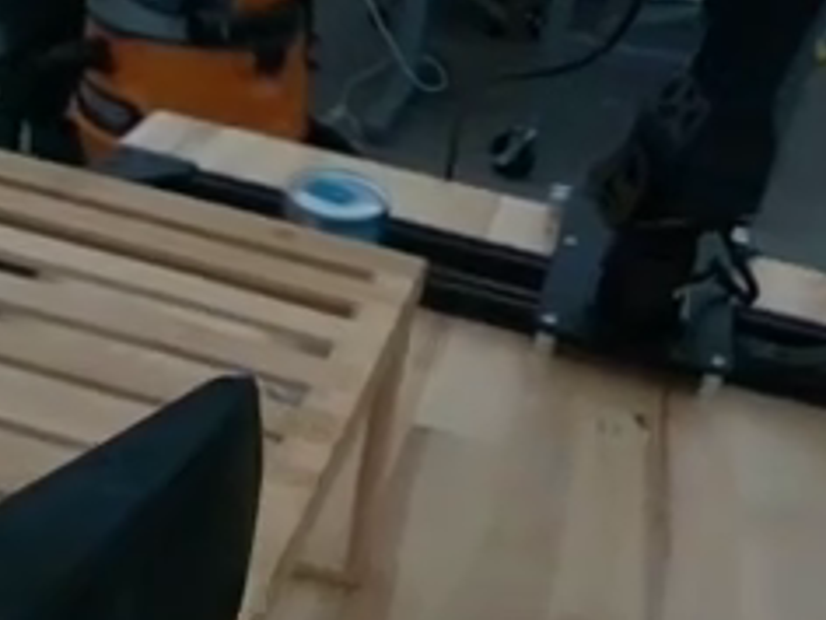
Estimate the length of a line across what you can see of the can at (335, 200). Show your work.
Actual size: about 4.9 cm
Edge pixels: (288, 189), (386, 213)
Size in the image = sqrt((386 - 288)^2 + (213 - 189)^2) = 101 px
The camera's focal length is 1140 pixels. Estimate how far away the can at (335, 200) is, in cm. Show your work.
Distance from the camera = focal length * actual size / size in the image = 1140 * 4.9 / 101 = 55.3 cm
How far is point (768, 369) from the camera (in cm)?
71.1
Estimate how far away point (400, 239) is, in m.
0.776
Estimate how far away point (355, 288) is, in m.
0.421
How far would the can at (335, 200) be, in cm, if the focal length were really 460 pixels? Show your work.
Distance from the camera = focal length * actual size / size in the image = 460 * 4.9 / 101 = 22.3 cm
